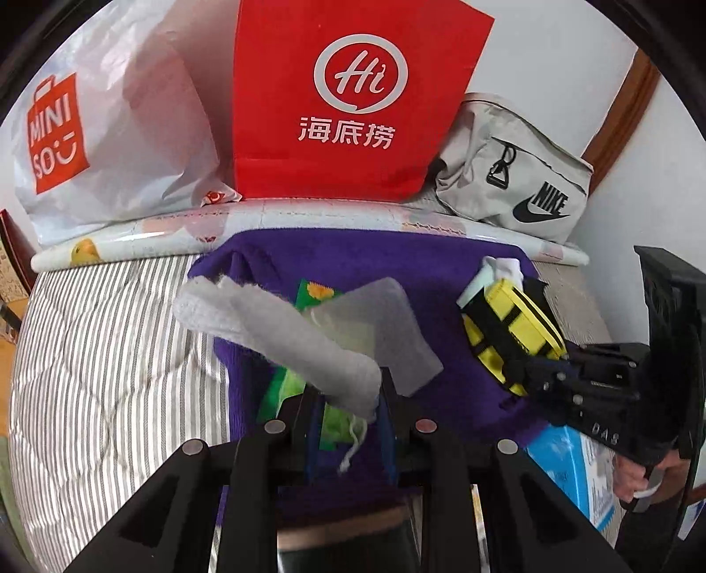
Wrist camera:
Point to a purple towel. Answer in JSON.

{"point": [353, 260]}

